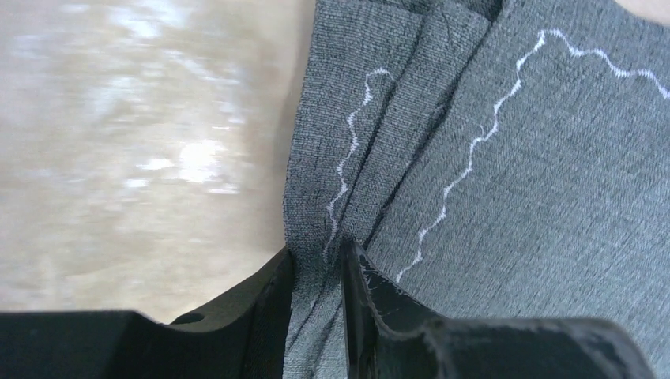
whats the distance to the cloth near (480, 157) from the gripper fingers
Measure in millimeters. Tell me briefly.
Around 77 mm to the cloth.
